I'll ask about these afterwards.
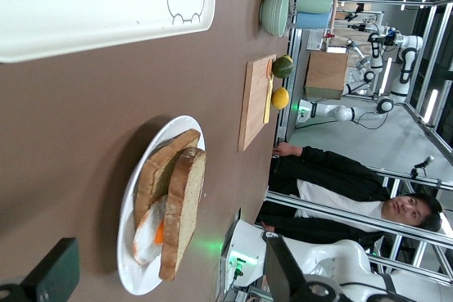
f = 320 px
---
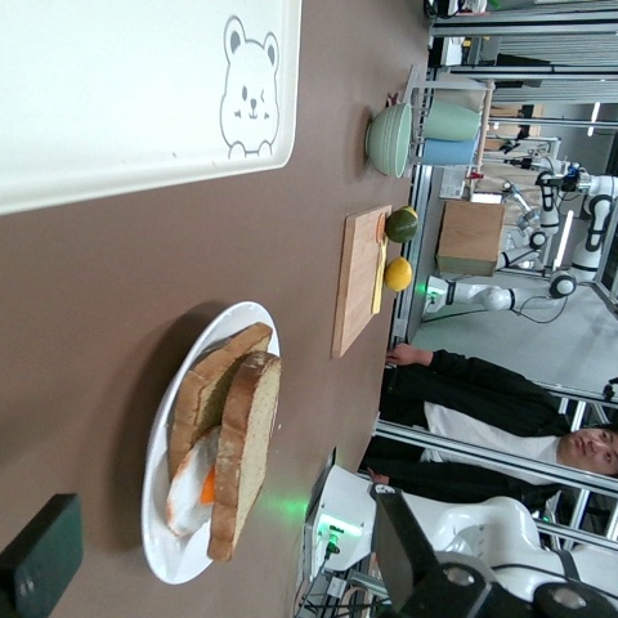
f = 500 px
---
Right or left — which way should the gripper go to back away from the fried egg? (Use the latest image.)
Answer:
right
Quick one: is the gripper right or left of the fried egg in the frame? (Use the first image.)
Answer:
right
